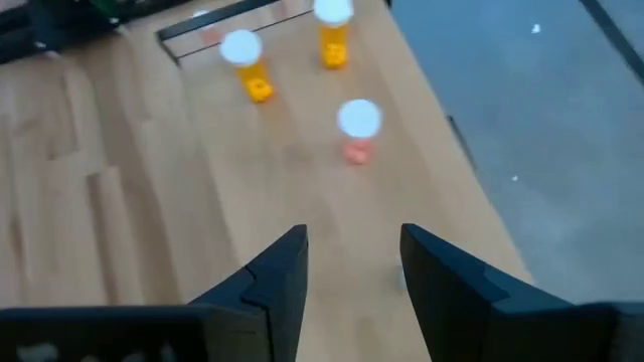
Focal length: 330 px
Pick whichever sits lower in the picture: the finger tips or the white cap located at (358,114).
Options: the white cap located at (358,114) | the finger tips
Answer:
the finger tips
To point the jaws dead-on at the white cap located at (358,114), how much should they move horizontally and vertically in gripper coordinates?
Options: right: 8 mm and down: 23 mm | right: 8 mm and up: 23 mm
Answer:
right: 8 mm and up: 23 mm
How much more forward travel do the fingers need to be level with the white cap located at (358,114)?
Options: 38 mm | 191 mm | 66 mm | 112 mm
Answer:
112 mm
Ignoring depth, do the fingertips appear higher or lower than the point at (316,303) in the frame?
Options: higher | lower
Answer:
higher
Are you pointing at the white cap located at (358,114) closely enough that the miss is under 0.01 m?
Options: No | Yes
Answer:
No
